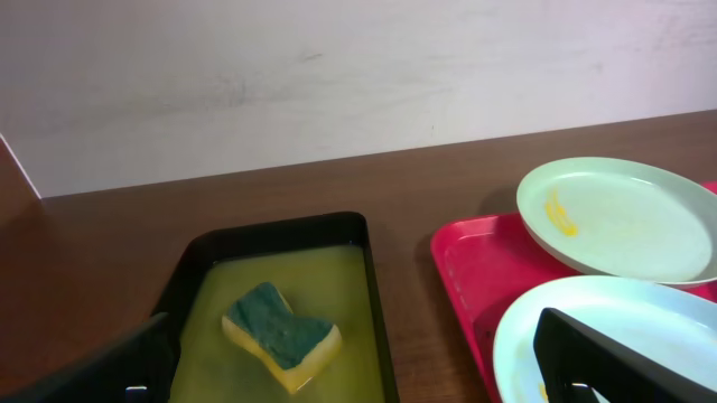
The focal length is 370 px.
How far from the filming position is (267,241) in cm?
39.9

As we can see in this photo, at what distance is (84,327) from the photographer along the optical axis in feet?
1.138

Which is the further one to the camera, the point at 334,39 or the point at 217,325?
the point at 334,39

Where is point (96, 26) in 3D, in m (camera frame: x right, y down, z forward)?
(-0.371, -0.249, 0.509)

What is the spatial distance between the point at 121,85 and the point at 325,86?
1.020 feet

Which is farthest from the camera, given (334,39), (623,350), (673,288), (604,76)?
(604,76)

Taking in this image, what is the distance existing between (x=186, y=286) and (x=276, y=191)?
0.718ft

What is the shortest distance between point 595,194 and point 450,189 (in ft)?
0.542

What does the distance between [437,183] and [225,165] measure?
14.14 inches

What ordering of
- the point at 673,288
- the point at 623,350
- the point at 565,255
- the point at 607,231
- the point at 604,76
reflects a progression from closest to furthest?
the point at 623,350, the point at 673,288, the point at 565,255, the point at 607,231, the point at 604,76

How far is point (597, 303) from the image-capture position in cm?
28.9

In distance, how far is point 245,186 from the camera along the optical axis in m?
0.576

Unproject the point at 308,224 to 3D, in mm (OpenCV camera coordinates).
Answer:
(-55, 24, 393)

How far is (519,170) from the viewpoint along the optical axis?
513 mm

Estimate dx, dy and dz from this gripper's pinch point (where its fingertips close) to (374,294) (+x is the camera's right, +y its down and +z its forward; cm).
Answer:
(1.4, 4.6, 21.9)

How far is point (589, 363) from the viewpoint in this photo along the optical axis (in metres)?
0.074

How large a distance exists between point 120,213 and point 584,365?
626 millimetres

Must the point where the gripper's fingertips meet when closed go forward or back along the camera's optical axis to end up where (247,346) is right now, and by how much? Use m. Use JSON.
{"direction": "forward", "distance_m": 0.188}

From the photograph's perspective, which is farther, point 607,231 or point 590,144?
point 590,144

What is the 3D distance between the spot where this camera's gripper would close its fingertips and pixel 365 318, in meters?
0.226

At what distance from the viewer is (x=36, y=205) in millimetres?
610

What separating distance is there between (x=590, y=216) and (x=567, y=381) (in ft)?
1.165

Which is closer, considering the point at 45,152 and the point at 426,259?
the point at 426,259

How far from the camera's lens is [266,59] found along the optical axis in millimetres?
542

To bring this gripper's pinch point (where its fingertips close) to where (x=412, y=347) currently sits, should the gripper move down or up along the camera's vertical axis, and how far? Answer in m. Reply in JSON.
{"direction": "down", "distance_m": 0.080}

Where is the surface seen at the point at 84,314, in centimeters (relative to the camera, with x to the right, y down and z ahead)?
(-27.7, 11.3, 36.3)

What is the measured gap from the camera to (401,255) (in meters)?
0.382
